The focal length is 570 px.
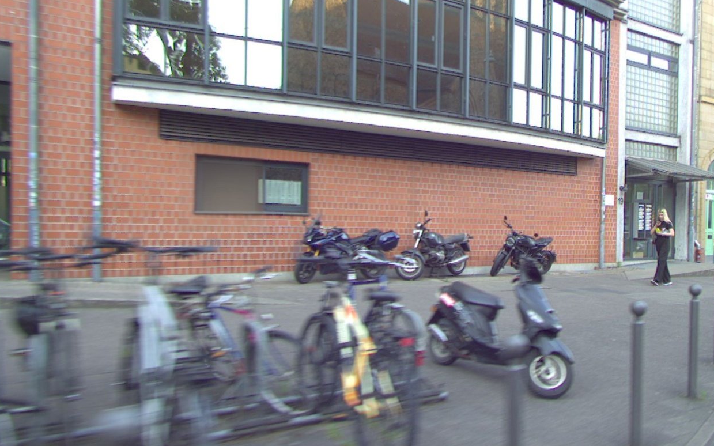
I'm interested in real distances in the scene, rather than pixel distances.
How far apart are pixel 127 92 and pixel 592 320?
818 centimetres

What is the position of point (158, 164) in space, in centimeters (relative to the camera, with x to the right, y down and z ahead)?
(-347, -99, 1053)

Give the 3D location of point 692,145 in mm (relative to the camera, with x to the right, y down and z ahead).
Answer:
(10892, -2430, 17653)

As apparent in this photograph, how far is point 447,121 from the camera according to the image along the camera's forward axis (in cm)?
1216

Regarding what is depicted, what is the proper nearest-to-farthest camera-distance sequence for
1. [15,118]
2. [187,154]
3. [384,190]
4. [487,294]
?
1. [487,294]
2. [15,118]
3. [187,154]
4. [384,190]

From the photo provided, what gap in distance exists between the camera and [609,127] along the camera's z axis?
51.1 feet

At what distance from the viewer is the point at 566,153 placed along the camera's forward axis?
15118 mm

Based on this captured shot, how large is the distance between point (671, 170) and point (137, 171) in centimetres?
1325

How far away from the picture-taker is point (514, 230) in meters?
13.0

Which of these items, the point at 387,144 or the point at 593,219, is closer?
the point at 387,144

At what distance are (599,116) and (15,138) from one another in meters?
13.5

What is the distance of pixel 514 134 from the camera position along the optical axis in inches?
517

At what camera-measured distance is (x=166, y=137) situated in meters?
10.6

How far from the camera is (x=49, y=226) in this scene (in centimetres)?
982

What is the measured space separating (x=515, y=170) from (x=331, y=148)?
508 centimetres

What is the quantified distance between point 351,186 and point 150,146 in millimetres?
3957

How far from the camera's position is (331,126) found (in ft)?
40.0

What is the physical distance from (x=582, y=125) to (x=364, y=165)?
20.2 feet

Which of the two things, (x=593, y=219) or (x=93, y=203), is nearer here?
(x=93, y=203)

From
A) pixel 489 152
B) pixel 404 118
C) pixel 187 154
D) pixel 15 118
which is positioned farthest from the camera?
pixel 489 152

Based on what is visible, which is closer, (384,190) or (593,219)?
(384,190)

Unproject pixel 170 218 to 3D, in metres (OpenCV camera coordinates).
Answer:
(-3.32, -0.08, 10.65)

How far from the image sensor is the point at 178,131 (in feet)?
35.2
